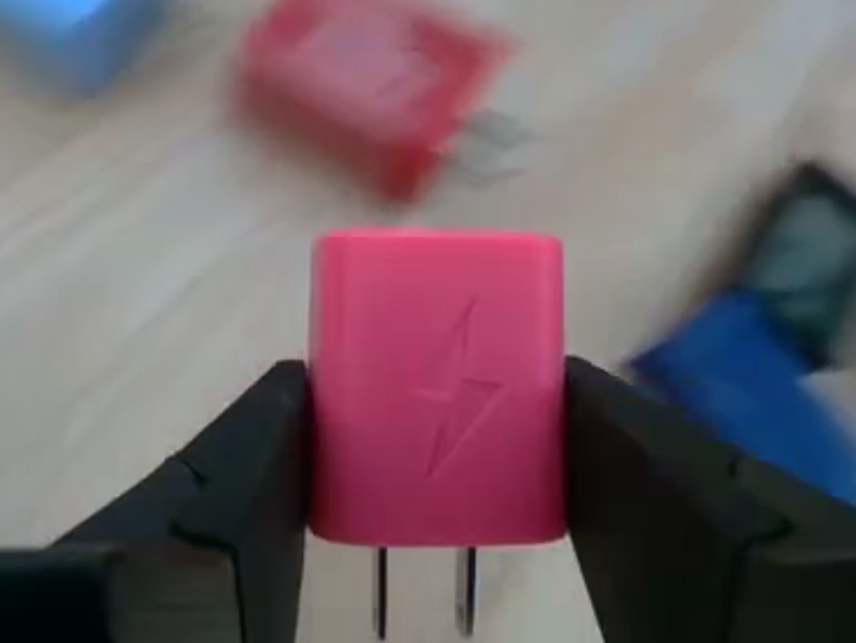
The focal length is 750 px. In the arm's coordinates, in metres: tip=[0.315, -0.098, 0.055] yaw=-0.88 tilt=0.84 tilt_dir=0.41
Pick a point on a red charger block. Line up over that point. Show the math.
Red charger block: pixel (437, 386)
Spot straight below the gripper: (425, 384)
Error right in the picture ≈ -0.006 m
Error up in the picture ≈ -0.006 m
Picture right, in the arm's axes = (cos(yaw), sin(yaw)) = (cos(-0.88), sin(-0.88)) = (0.637, -0.771)
Picture up, in the arm's axes = (-sin(yaw), cos(yaw)) = (0.771, 0.637)
Move = error right × picture right + error up × picture up = -0.006 × (0.637, -0.771) + (-0.006) × (0.771, 0.637) = (-0.008, 0.001) m
Goal = tip + move = (0.315, -0.098) + (-0.008, 0.001) = (0.307, -0.097) m
Length of the move = √((-0.008)² + 0.001²) = 0.008 m
Lined up before the move (within 0.02 m)? 0.008 < 0.02, so yes
